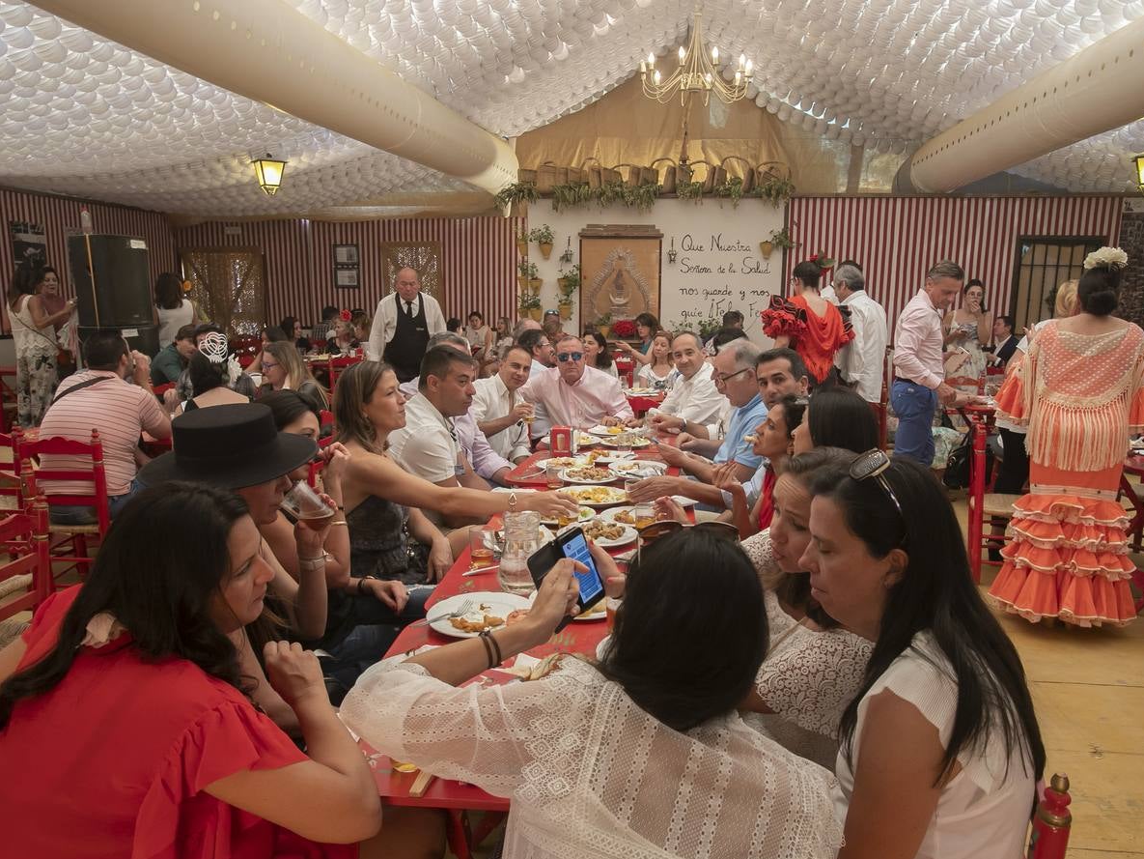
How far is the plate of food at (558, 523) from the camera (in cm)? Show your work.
Edges: (542, 524), (595, 511)
Physical size ≈ 21.4 cm
Size in the image = √((595 - 542)² + (524 - 511)²) = 55 px
Focal length ≈ 830 px
Depth = focal length · physical size / size in the image = 830 · 21.4 / 55 = 322.9 cm
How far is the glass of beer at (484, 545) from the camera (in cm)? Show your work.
Edges: (482, 527), (483, 569)
Physical size ≈ 14.4 cm
Size in the image = √((483 - 482)² + (569 - 527)²) = 42 px
Depth = focal length · physical size / size in the image = 830 · 14.4 / 42 = 284.6 cm
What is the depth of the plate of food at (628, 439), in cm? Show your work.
Edges: (600, 442), (650, 439)
Physical size ≈ 31.1 cm
Size in the image = √((650 - 600)² + (442 - 439)²) = 50 px
Depth = focal length · physical size / size in the image = 830 · 31.1 / 50 = 516.3 cm
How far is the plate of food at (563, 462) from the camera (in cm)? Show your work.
Edges: (534, 465), (590, 462)
Physical size ≈ 29.1 cm
Size in the image = √((590 - 534)² + (465 - 462)²) = 56 px
Depth = focal length · physical size / size in the image = 830 · 29.1 / 56 = 431.3 cm
